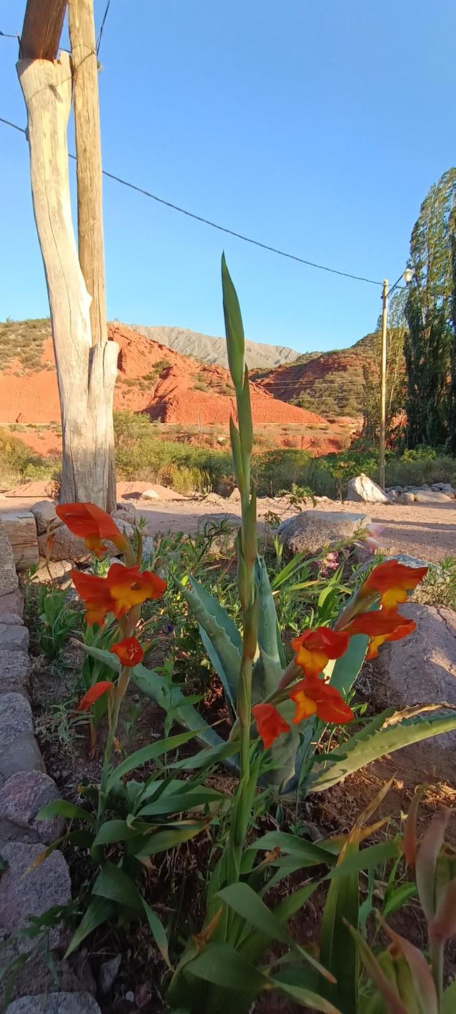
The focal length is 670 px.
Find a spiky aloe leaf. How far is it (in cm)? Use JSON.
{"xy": [266, 639], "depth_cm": 165.3}
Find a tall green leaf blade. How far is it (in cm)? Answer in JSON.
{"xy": [233, 327], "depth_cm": 114.9}
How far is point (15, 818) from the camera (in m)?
1.50
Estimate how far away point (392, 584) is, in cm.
126.5
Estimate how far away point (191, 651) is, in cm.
192.4
